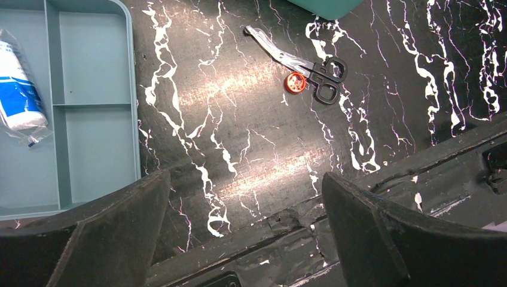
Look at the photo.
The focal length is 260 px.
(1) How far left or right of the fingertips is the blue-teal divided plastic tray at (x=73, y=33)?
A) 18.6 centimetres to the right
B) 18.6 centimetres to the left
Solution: B
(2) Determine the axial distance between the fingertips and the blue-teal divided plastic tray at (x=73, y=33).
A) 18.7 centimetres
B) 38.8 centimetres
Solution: A
